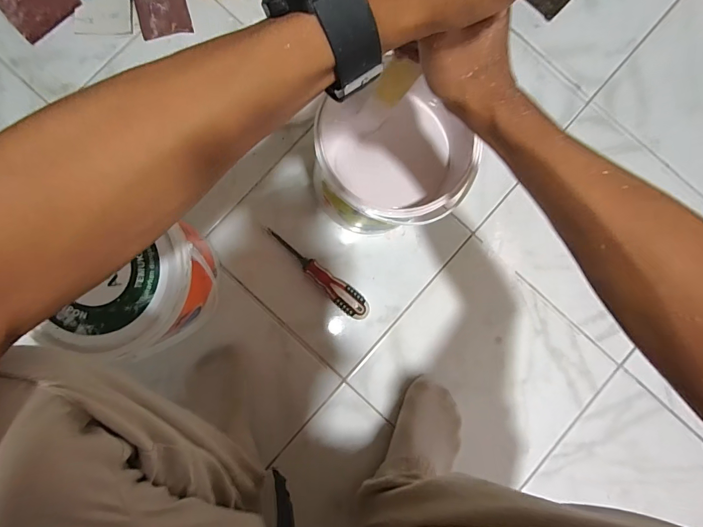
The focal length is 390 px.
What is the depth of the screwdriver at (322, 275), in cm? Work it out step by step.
Edges: (267, 227), (365, 317)
Real size parallel to the image plane ~ 19.7 cm
Size in the image = sqrt((365 - 267)**2 + (317 - 227)**2) = 133 px
Distance from the camera = focal length * real size / size in the image = 390 * 19.7 / 133 = 57.8 cm
